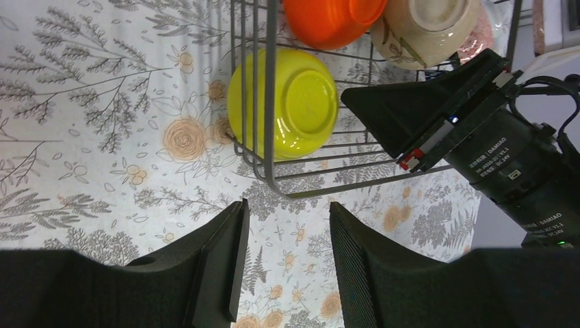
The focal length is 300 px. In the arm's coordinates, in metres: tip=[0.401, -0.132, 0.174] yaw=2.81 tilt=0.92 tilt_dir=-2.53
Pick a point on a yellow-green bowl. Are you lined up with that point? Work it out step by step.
Yellow-green bowl: at (307, 95)
Spot straight below the gripper: (184, 164)
Error right in the picture: about 0.086 m
Error up in the picture: about 0.063 m
Picture right, in the arm's axes = (cos(yaw), sin(yaw)) = (cos(2.81), sin(2.81)) = (-0.946, 0.326)
Picture up, in the arm's axes = (-sin(yaw), cos(yaw)) = (-0.326, -0.946)
Move = error right * picture right + error up * picture up = 0.086 * (-0.946, 0.326) + 0.063 * (-0.326, -0.946) = (-0.102, -0.032) m
New position = tip + move = (0.401, -0.132) + (-0.102, -0.032) = (0.299, -0.164) m
Length of the move = sqrt((-0.102)^2 + (-0.032)^2) = 0.107 m
Lined up (within 0.02 m)? 0.107 >= 0.02, so no
